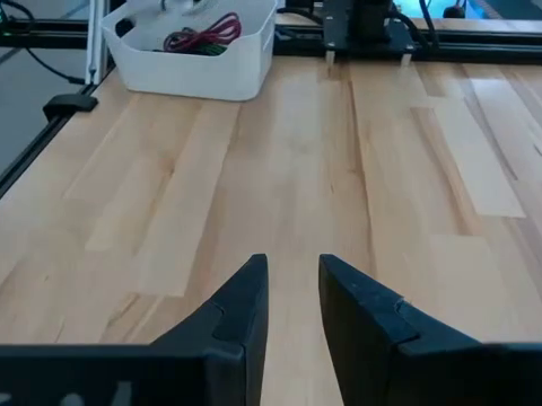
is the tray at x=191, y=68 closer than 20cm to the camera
no
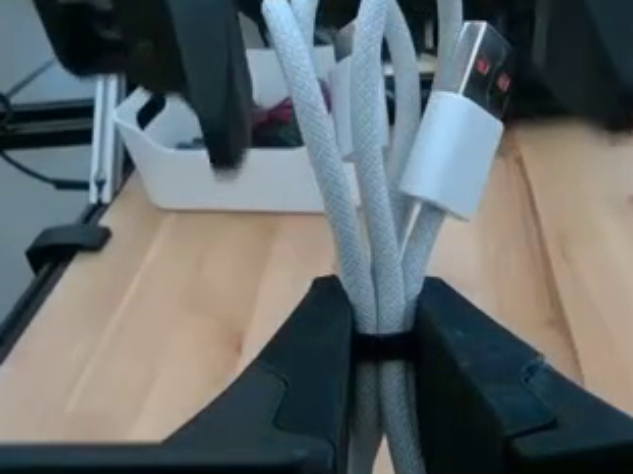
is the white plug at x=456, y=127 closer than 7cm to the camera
no
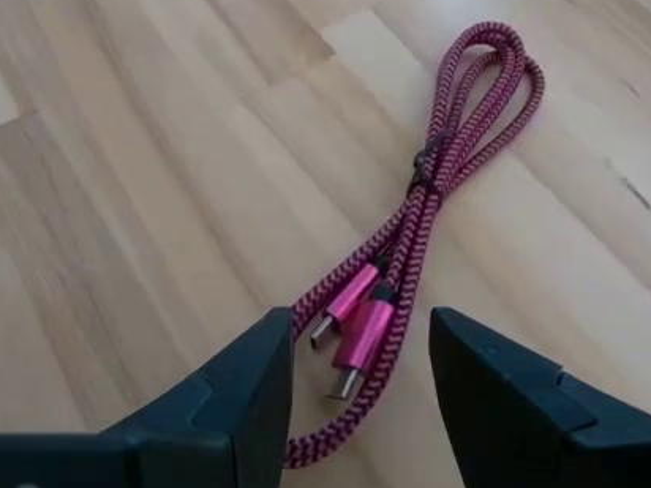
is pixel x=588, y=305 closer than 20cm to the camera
yes
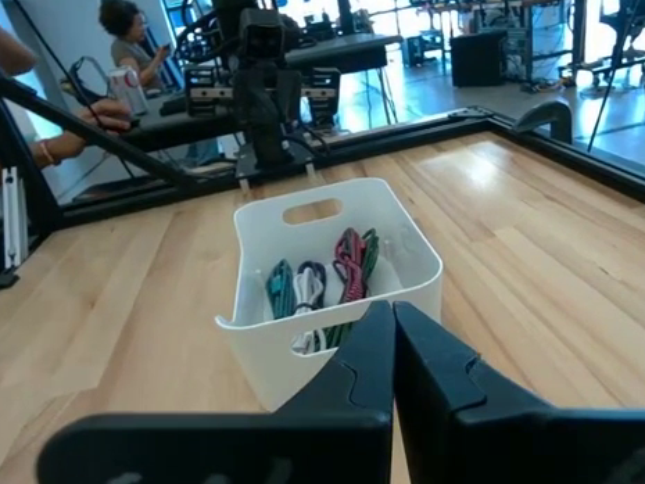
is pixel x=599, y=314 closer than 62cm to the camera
yes
